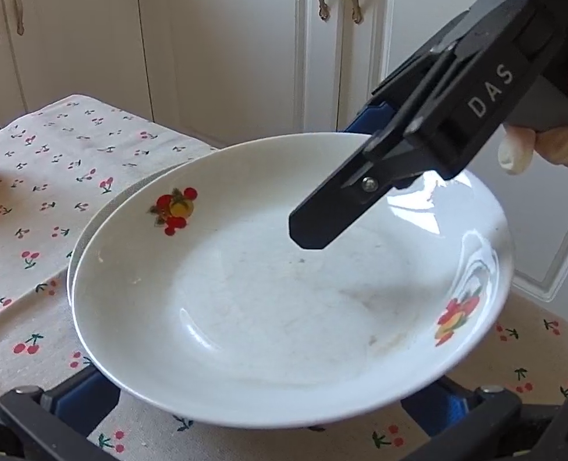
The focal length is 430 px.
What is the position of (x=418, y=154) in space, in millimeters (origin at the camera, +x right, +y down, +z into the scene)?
(40, -23, 123)

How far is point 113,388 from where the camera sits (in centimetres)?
11.8

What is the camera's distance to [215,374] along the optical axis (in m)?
0.14

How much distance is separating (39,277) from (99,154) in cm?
14.4

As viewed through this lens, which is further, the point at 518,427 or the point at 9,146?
the point at 9,146

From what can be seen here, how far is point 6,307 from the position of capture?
20.2 centimetres

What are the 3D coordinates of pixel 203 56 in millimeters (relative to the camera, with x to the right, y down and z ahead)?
(-190, -428, 990)

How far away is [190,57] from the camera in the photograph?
3.368 ft

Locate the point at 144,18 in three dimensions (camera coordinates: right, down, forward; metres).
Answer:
(-0.376, -0.592, 1.051)

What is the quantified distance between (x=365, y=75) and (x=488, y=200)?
2.164 ft

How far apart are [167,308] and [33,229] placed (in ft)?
0.54

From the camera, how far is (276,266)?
19.1 centimetres

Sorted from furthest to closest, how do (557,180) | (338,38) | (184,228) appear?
(338,38)
(557,180)
(184,228)

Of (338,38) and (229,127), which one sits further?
(229,127)

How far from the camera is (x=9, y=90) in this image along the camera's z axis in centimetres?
85.6

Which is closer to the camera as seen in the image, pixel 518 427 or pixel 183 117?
pixel 518 427

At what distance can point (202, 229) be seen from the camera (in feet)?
0.68

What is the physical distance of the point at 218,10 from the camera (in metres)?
0.88

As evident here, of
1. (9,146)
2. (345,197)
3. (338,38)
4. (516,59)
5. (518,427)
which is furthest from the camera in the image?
(338,38)

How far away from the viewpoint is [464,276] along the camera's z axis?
0.15m

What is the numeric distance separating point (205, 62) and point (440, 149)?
991 mm

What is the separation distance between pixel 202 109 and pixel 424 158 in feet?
3.45

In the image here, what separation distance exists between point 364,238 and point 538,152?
97 millimetres
